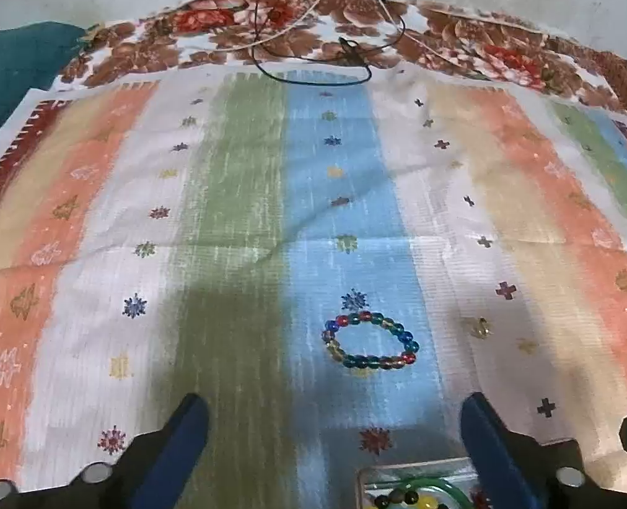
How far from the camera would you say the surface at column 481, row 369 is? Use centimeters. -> 26.7 centimeters.
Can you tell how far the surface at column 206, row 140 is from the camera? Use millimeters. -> 453 millimeters.
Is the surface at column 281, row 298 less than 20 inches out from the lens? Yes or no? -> Yes.
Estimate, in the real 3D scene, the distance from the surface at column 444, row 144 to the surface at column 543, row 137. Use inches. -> 8.5 inches.
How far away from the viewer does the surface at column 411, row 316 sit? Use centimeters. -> 29.9 centimeters.
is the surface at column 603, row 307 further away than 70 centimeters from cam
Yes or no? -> No.
